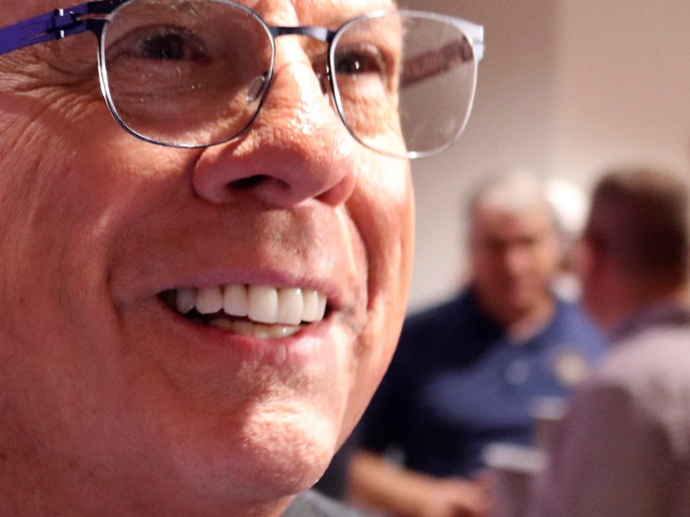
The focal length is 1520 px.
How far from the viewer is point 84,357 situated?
903mm

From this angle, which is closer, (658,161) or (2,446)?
(2,446)

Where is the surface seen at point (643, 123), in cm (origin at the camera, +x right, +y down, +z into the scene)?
(124, -56, 665)

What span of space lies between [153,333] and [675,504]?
2148 millimetres

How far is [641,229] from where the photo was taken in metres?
3.08

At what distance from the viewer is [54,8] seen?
92 cm

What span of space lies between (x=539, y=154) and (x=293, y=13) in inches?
206

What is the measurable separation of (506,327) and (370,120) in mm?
2594

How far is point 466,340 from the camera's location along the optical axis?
354cm

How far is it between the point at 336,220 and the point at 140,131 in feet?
0.48

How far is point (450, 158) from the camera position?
248 inches

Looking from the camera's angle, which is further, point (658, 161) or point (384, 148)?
point (658, 161)

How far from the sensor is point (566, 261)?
14.5 ft

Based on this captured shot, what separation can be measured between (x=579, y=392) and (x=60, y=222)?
7.03 feet

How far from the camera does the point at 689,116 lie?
272 inches

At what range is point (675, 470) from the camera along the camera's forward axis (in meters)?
2.87

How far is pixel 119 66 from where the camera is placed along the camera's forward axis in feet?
2.98

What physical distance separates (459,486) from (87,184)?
251cm

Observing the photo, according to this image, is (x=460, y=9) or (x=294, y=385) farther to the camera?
(x=460, y=9)

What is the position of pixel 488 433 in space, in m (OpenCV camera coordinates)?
(0.32, 0.39, 3.45)

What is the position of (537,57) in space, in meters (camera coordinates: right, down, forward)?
(0.74, -0.78, 6.16)
